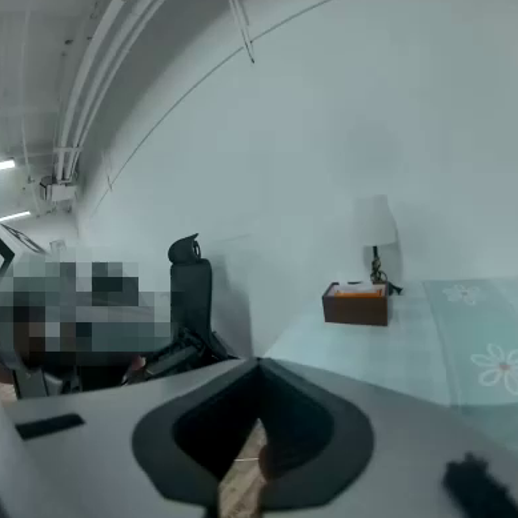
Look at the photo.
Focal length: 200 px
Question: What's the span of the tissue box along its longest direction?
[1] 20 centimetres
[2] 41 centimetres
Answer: 1

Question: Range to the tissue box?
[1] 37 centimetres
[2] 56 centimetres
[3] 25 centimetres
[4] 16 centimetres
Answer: 2

